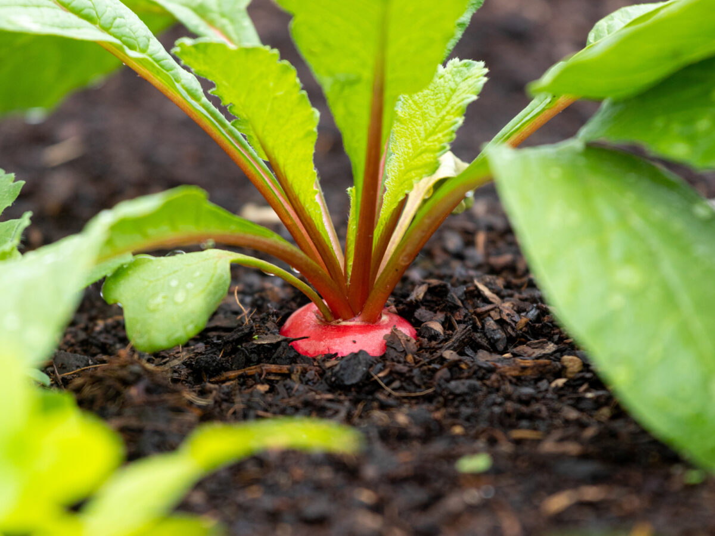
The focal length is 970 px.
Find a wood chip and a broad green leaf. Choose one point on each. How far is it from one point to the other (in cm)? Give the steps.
Wood chip: pixel (573, 498), depth: about 15.9 cm
Broad green leaf: pixel (179, 294), depth: about 19.6 cm
Gap in the image plane: about 7.8 cm
Depth gap = 19.6 - 15.9 = 3.7 cm
Total distance = sqrt(gap in the image plane^2 + depth gap^2) = sqrt(7.8^2 + 3.7^2) = 8.6 cm
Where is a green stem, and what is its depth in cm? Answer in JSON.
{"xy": [369, 187], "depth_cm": 20.4}
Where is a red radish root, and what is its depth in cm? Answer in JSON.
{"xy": [340, 333], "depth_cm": 21.6}
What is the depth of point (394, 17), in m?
0.178
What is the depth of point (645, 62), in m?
0.171
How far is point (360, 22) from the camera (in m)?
0.178
